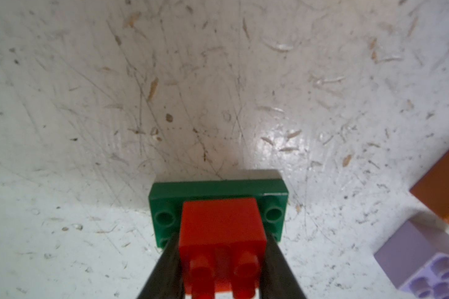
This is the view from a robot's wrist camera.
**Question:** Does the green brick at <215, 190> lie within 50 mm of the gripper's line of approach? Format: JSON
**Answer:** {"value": true}

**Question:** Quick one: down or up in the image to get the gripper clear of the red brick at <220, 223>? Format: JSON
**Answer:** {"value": "down"}

